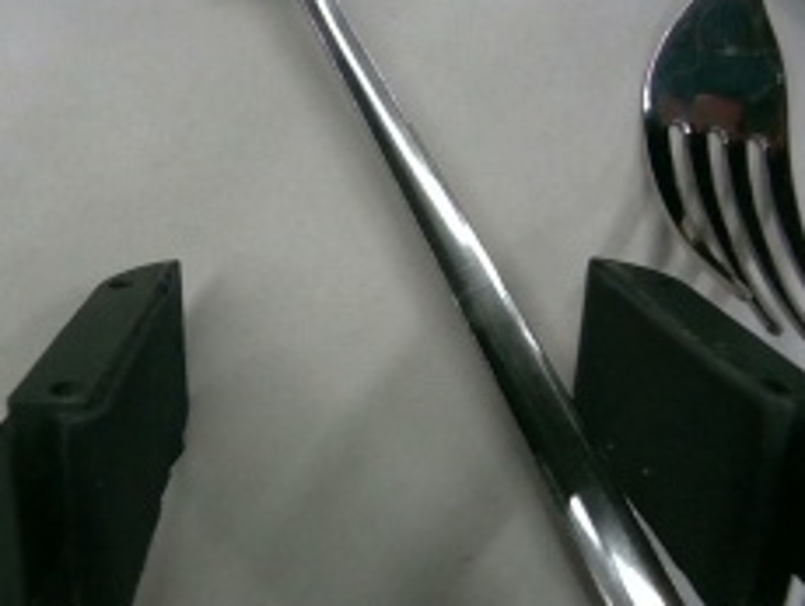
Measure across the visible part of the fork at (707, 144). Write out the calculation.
Actual span ≈ 2.4 cm
Edges: (648, 160), (784, 125)
Apparent span = sqrt((784 - 648)^2 + (160 - 125)^2) = 140 px
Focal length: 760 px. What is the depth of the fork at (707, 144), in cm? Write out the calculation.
Distance = focal length * actual span / apparent span = 760 * 2.4 / 140 = 13.0 cm
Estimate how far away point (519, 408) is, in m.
0.108
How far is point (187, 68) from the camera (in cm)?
12.2
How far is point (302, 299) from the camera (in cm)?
11.2
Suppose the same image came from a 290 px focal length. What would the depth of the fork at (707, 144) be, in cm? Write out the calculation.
Distance = focal length * actual span / apparent span = 290 * 2.4 / 140 = 5.0 cm
